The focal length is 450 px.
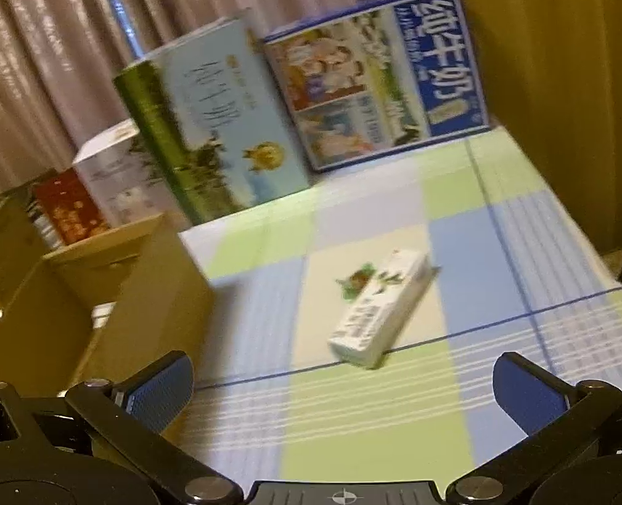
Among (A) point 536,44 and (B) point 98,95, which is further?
(B) point 98,95

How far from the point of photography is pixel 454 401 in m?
0.332

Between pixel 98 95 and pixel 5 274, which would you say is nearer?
pixel 5 274

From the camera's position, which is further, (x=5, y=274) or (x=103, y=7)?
(x=103, y=7)

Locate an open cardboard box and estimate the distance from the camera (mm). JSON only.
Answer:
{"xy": [140, 286], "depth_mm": 410}

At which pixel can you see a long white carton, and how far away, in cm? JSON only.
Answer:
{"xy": [379, 310], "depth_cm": 40.2}

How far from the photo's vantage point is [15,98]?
146.4cm

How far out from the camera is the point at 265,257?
0.586m

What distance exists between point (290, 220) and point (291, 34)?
259 mm

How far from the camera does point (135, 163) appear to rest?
655 millimetres

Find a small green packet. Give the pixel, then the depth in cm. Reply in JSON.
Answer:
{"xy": [357, 279], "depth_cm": 46.7}

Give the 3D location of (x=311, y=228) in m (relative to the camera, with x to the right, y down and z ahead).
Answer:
(0.000, -0.031, 0.597)

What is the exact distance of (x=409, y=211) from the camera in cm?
54.8

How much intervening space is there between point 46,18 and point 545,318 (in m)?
1.765

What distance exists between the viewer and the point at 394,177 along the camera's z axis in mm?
622

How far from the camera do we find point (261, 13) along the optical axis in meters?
1.316

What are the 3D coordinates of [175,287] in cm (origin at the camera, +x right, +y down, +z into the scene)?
(-14.2, 3.7, 47.1)

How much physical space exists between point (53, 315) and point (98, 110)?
1280mm

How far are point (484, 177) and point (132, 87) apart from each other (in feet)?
1.606

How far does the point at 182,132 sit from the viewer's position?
0.626m
